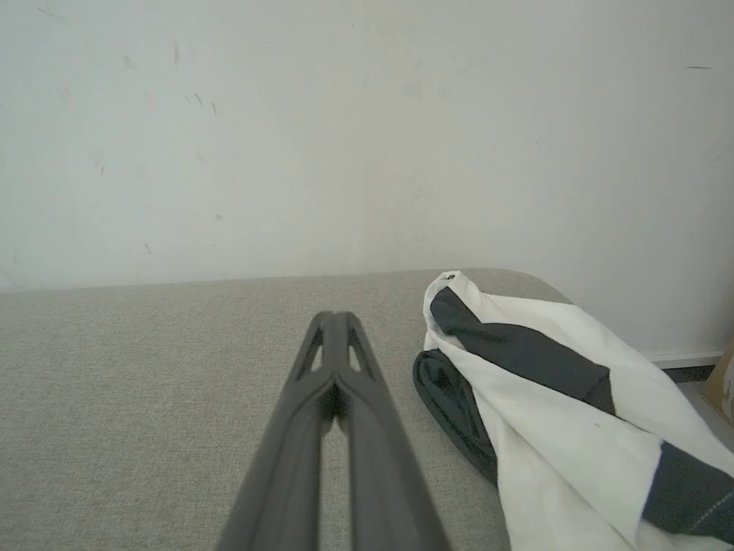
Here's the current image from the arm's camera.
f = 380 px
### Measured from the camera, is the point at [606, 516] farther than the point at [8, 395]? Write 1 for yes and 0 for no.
0

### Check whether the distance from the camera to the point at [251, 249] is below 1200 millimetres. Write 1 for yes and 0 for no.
1

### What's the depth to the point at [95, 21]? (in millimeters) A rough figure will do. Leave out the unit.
412

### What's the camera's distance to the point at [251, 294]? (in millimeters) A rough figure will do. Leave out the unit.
413

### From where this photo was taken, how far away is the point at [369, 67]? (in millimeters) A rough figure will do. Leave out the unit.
473

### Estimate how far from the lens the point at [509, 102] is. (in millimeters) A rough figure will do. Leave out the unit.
513

